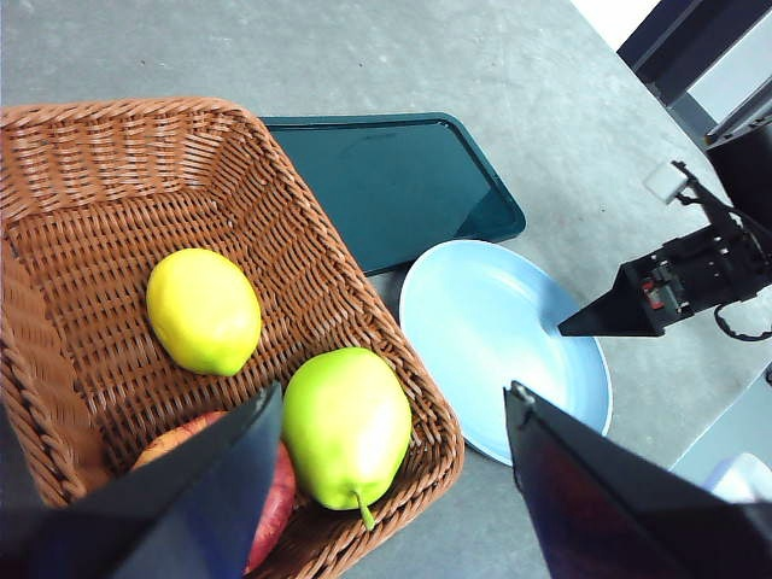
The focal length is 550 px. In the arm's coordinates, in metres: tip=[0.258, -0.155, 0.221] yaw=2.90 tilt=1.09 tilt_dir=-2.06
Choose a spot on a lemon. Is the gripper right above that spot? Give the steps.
Lemon: pixel (203, 310)
Where the gripper would land: (225, 574)
Gap right in the picture ≈ -0.046 m
Gap up in the picture ≈ 0.110 m
Picture right, in the arm's axes = (cos(yaw), sin(yaw)) = (cos(2.90), sin(2.90)) = (-0.971, 0.239)
Picture up, in the arm's axes = (-sin(yaw), cos(yaw)) = (-0.239, -0.971)
Move = gap right * picture right + gap up * picture up = -0.046 * (-0.971, 0.239) + 0.110 * (-0.239, -0.971) = (0.018, -0.118) m
New position = tip + move = (0.258, -0.155) + (0.018, -0.118) = (0.276, -0.273) m
Length of the move = sqrt(0.018^2 + (-0.118)^2) = 0.119 m
Lined up (within 0.02 m)? 0.119 >= 0.02, so no
